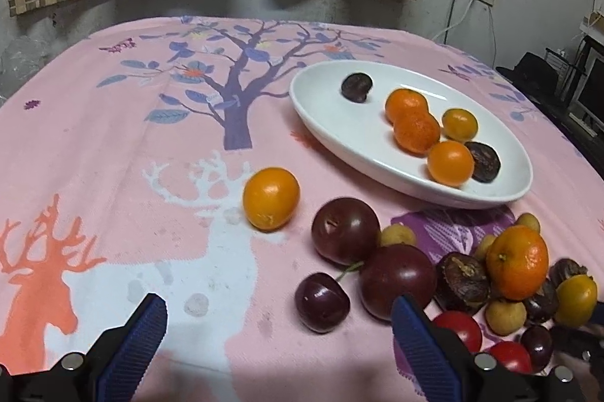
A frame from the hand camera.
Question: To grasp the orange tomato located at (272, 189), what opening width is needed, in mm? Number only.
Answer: 34

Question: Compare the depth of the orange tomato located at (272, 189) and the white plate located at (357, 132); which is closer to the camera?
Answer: orange tomato

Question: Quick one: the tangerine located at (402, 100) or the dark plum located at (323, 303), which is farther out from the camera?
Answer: tangerine

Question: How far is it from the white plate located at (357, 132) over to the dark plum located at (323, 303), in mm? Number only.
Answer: 188

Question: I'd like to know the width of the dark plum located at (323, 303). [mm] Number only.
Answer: 24

